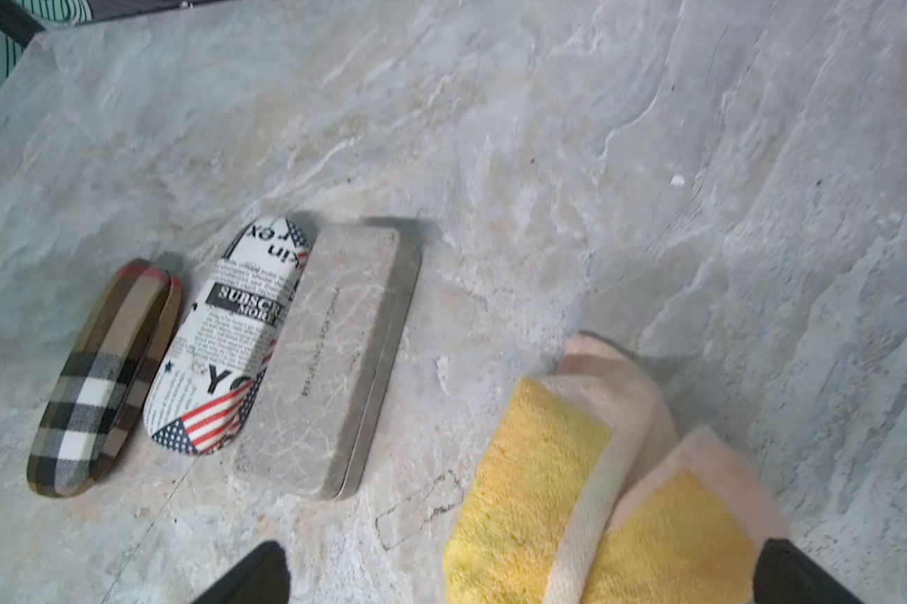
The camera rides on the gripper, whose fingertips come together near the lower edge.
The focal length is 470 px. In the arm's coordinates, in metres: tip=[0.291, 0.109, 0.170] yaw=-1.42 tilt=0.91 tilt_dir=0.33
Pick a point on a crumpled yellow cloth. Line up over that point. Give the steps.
Crumpled yellow cloth: pixel (650, 577)
Going straight down, the gripper lands at: (580, 557)
Offset right in the image ≈ 0.024 m
Offset up in the image ≈ -0.007 m
Image right, in the arm's axes = (cos(yaw), sin(yaw)) = (cos(-1.42), sin(-1.42)) = (0.150, -0.989)
Image up, in the arm's axes = (-sin(yaw), cos(yaw)) = (0.989, 0.150)
Move = offset right × image right + offset up × image up = 0.024 × (0.150, -0.989) + (-0.007) × (0.989, 0.150) = (-0.003, -0.025) m
Target = tip + move = (0.291, 0.109) + (-0.003, -0.025) = (0.288, 0.084) m
Distance to move = √((-0.003)² + (-0.025)²) = 0.025 m
Lined up already (within 0.02 m)? 0.025 ≥ 0.02, so no
